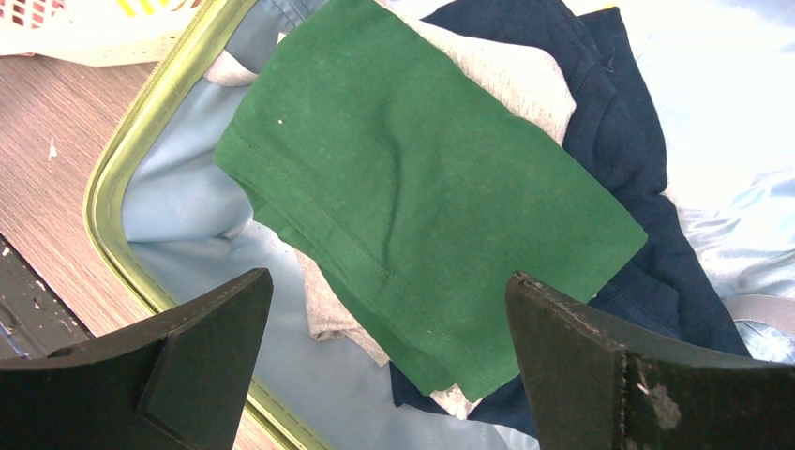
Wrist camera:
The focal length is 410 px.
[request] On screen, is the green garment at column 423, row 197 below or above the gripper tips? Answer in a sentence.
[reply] In the camera image, the green garment at column 423, row 197 is above the gripper tips.
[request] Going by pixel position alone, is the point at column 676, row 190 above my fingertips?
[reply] Yes.
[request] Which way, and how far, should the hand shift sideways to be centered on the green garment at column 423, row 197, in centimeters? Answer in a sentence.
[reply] The left-right offset of the green garment at column 423, row 197 with respect to the end effector is 2.3 cm to the right.
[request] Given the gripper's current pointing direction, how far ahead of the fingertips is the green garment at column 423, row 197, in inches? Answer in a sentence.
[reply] In the pointing direction, the distance still to close between the jaws and the green garment at column 423, row 197 is 3.8 in.
